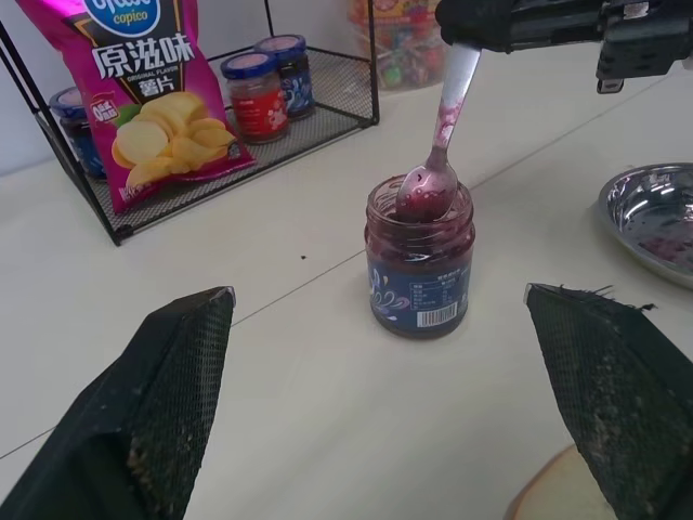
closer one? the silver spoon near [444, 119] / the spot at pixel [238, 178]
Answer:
Looks like the silver spoon near [444, 119].
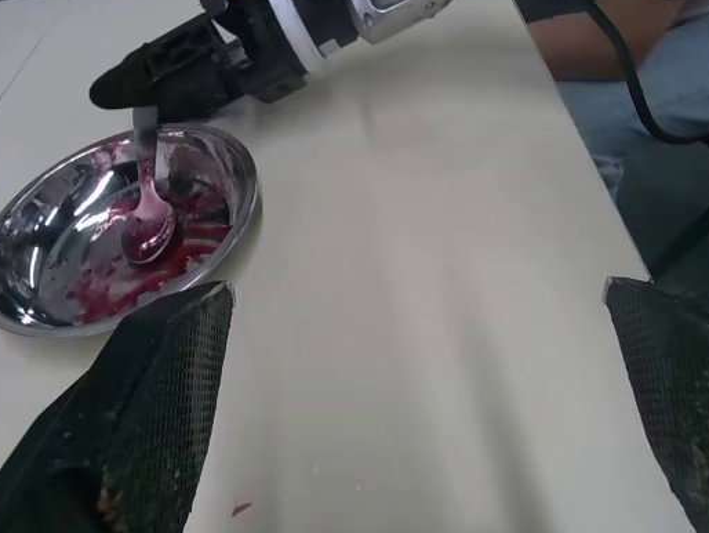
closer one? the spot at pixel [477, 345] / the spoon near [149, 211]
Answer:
Looks like the spot at pixel [477, 345].
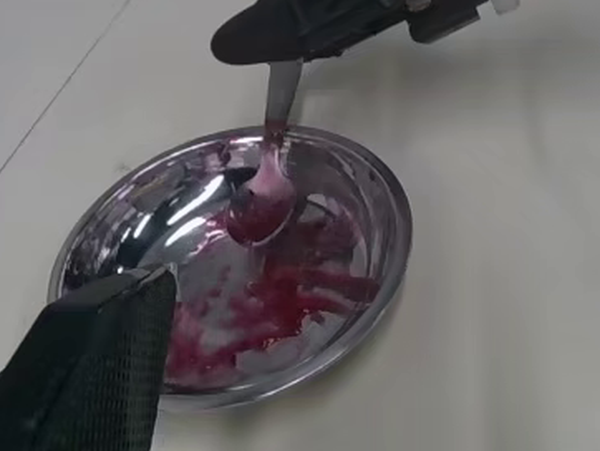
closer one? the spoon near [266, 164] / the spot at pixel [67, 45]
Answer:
Looks like the spoon near [266, 164].
